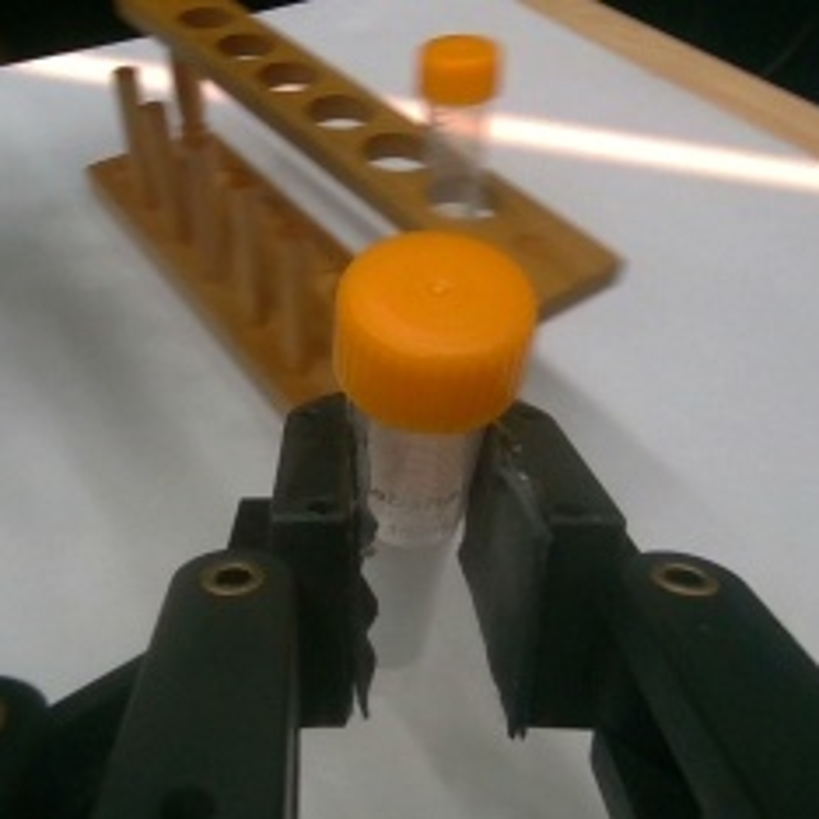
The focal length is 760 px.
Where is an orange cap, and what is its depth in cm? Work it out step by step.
Pixel: (435, 306)
Endpoints: (428, 432), (440, 233)
Apparent size = sqrt((440 - 428)^2 + (432 - 233)^2) = 199 px
Physical size ≈ 1.8 cm
Depth = focal length * physical size / apparent size = 760 * 1.8 / 199 = 6.9 cm
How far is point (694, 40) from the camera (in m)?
1.369
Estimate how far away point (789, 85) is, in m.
1.364
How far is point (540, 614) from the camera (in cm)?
7.6
